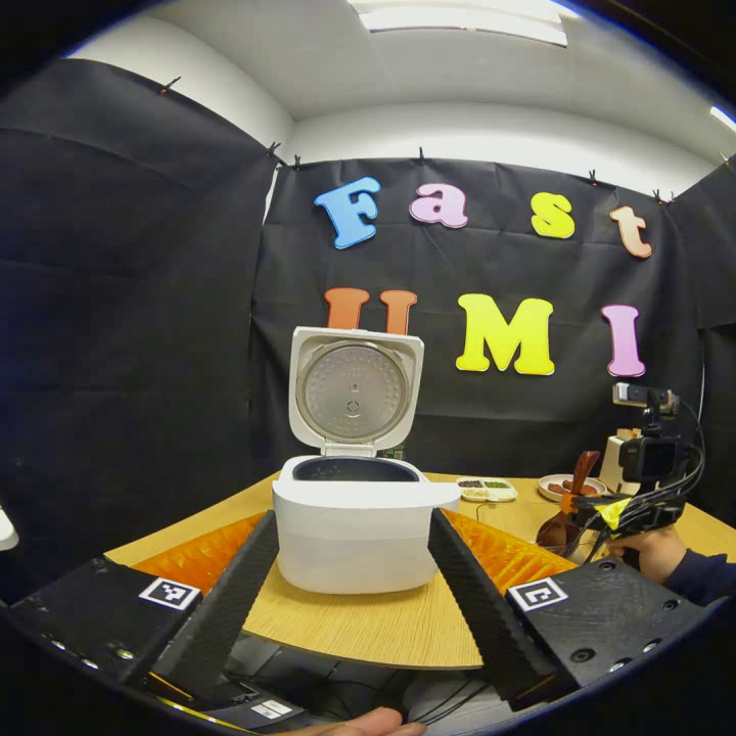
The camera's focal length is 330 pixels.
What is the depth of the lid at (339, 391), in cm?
60.3
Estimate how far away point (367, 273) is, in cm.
113.7
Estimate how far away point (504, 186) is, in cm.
101.5
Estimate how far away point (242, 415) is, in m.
1.114
